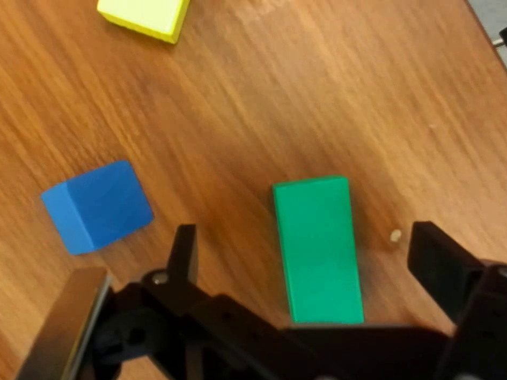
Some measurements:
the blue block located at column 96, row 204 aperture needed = 3.8cm
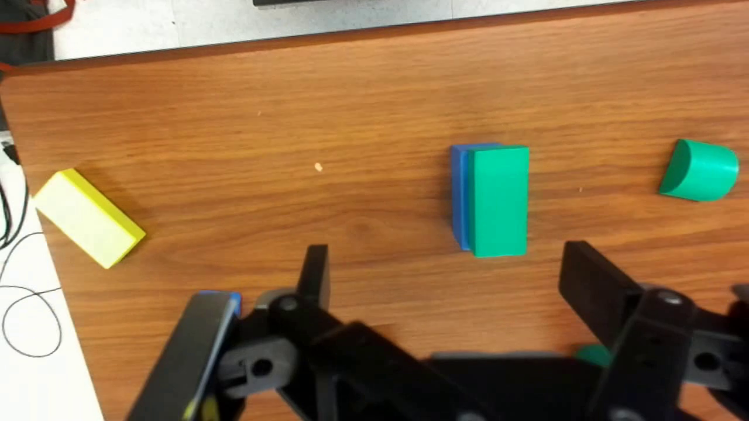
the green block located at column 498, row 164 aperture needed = 3.1cm
